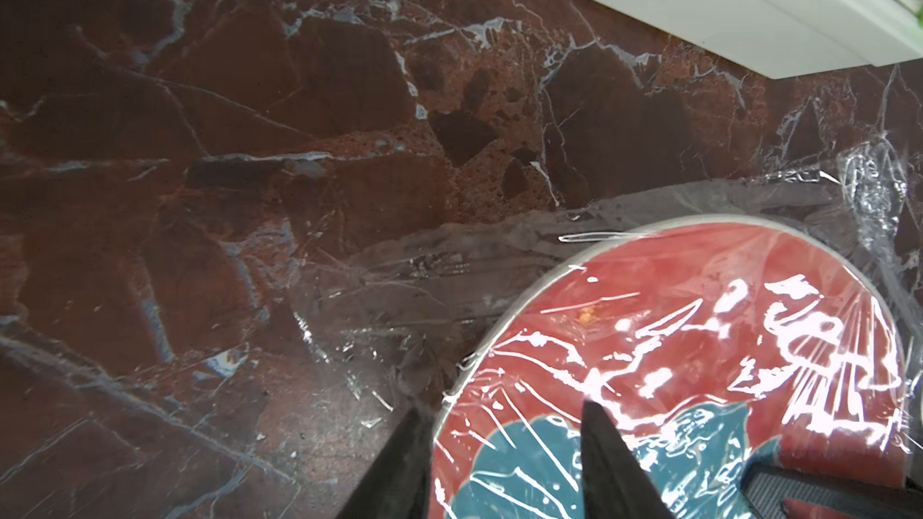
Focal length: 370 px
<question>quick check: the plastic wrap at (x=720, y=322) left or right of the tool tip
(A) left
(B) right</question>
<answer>B</answer>
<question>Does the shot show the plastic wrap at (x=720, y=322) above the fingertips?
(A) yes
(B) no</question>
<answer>A</answer>
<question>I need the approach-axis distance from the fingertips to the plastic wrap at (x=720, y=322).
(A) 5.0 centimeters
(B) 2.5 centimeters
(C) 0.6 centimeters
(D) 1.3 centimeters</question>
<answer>A</answer>
